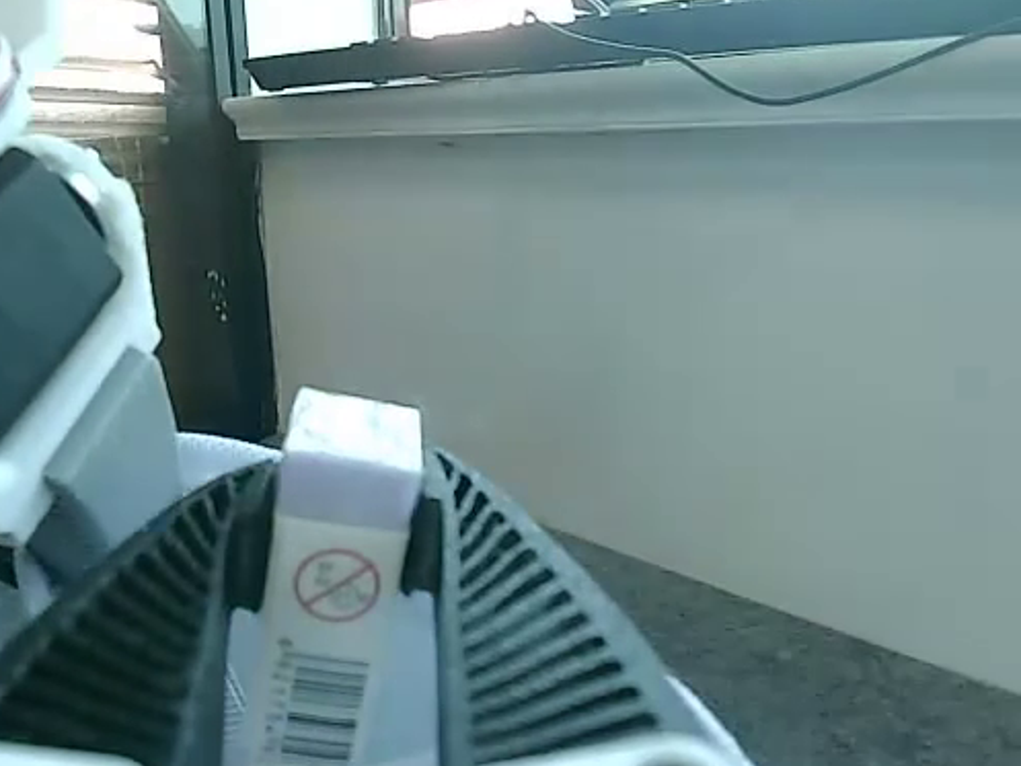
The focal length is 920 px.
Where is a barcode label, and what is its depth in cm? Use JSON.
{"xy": [325, 697], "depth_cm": 12.9}
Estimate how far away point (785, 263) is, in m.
0.437
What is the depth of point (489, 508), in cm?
11.5
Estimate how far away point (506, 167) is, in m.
0.546
